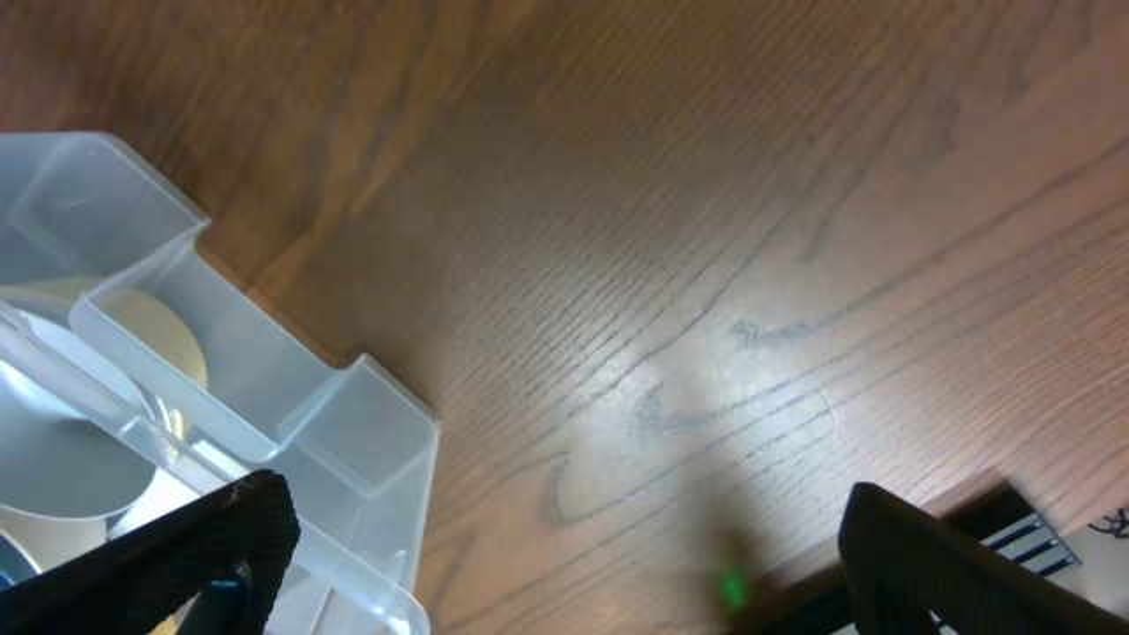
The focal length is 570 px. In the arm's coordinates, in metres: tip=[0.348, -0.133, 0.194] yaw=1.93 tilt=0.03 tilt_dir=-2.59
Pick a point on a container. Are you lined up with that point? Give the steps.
Container: at (80, 205)
Spot straight below the gripper: (564, 223)
Error right in the picture ≈ -0.243 m
Error up in the picture ≈ 0.009 m
Picture right, in the arm's axes = (cos(yaw), sin(yaw)) = (cos(1.93), sin(1.93)) = (-0.352, 0.936)
Picture up, in the arm's axes = (-sin(yaw), cos(yaw)) = (-0.936, -0.352)
Move = error right × picture right + error up × picture up = -0.243 × (-0.352, 0.936) + 0.009 × (-0.936, -0.352) = (0.077, -0.231) m
Target = tip + move = (0.348, -0.133) + (0.077, -0.231) = (0.425, -0.364) m
Length of the move = √(0.077² + (-0.231)²) = 0.243 m
Lined up (within 0.02 m)? 0.243 ≥ 0.02, so no
